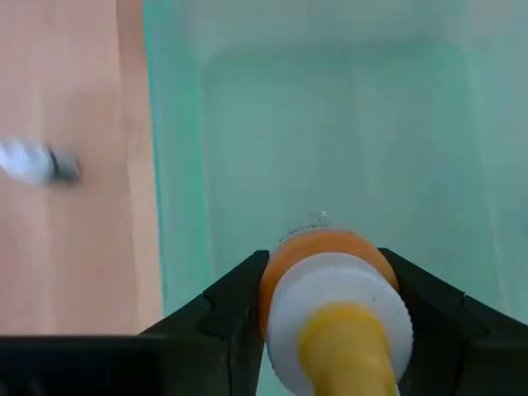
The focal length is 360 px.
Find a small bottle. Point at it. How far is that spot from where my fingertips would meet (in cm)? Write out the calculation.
Where the fingertips would meet: at (324, 263), depth ≈ 11.0 cm
Small bottle: at (40, 166), depth ≈ 17.9 cm
Ahead = object depth − fingertip depth = 17.9 − 11.0 = 6.9 cm
Right of the fingertips ≈ -13.8 cm
Down from the fingertips ≈ -3.7 cm
Total distance = √(ahead² + right² + down²) = √(6.9² + (-13.8)² + (-3.7)²) = 15.9 cm
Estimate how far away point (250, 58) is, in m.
0.22
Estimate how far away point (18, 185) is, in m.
0.21
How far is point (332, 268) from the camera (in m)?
0.07
